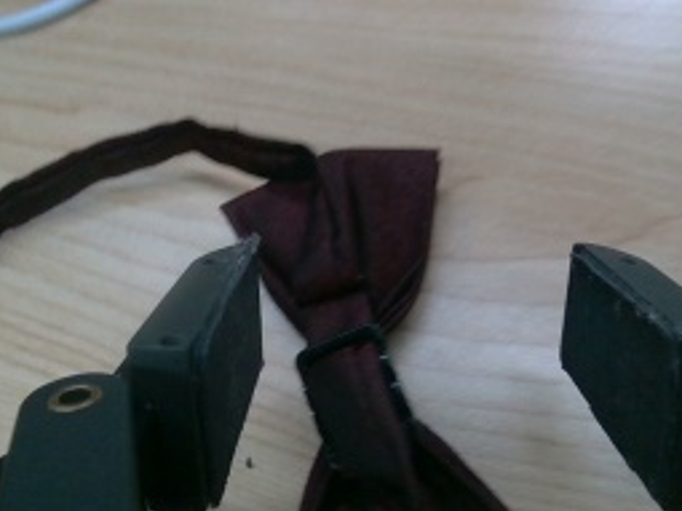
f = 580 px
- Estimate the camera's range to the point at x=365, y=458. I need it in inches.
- approximately 3.7 inches
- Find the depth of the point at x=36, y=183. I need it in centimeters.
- approximately 18.7 centimeters
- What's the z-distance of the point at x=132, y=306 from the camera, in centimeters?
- approximately 16.6 centimeters
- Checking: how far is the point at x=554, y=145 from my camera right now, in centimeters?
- approximately 15.9 centimeters
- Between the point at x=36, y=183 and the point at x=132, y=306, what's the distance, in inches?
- approximately 2.2 inches
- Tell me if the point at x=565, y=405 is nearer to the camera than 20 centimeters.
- yes
